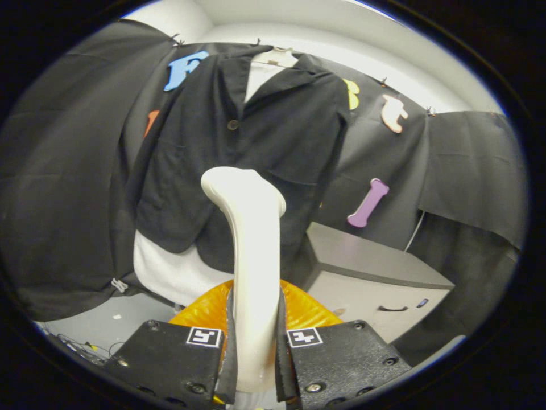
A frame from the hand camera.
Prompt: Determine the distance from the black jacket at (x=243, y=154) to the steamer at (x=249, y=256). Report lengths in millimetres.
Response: 272

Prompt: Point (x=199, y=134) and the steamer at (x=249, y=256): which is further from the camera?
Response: point (x=199, y=134)

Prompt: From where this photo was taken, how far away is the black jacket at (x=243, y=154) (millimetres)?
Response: 336

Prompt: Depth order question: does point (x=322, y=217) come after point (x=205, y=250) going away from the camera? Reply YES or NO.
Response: YES

